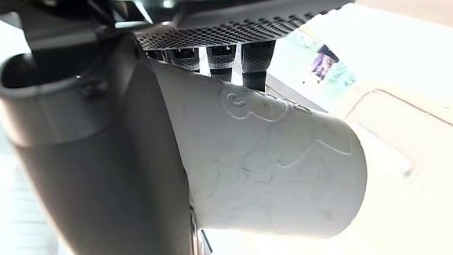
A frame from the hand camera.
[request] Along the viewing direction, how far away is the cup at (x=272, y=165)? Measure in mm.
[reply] 77 mm
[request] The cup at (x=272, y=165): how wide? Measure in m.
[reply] 0.048 m
